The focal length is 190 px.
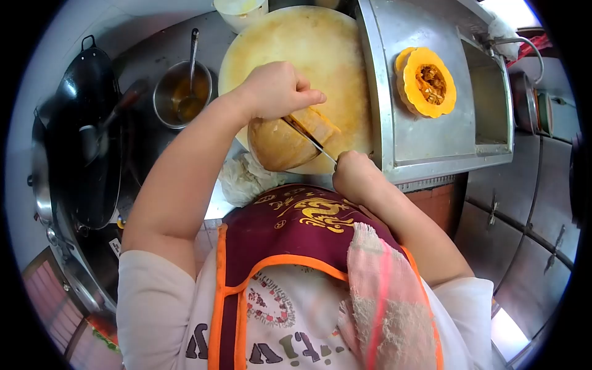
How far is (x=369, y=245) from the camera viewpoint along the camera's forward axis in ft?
0.446

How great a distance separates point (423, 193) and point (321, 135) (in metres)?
1.493

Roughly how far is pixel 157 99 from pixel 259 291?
48.0 cm

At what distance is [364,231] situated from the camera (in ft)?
0.463

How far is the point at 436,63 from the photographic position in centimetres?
26.3

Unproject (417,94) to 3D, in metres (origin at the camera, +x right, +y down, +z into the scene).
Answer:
(0.236, -0.165, 0.287)

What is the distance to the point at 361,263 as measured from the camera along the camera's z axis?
13.2cm

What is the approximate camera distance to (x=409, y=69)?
27.1 centimetres

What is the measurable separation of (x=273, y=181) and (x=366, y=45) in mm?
383

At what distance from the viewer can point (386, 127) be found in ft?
1.113

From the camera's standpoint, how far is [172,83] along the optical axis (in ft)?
1.140

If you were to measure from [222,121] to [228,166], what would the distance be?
0.855 ft

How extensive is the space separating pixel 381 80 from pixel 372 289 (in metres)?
0.359

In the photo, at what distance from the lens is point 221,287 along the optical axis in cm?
13.9

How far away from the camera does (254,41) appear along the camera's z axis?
0.318 metres

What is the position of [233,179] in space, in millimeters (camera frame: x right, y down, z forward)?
(-148, 0, 435)

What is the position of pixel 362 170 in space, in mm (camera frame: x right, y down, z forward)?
(92, -13, 250)
